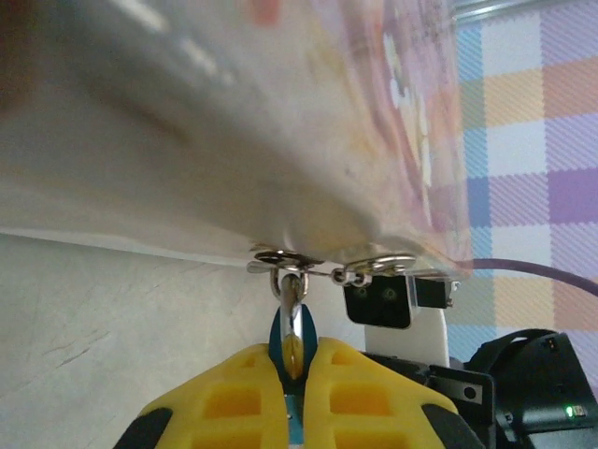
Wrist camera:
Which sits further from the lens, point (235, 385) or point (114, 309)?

Farther: point (114, 309)

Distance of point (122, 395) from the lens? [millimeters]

118 mm or so.

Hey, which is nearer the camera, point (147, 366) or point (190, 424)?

That's point (190, 424).

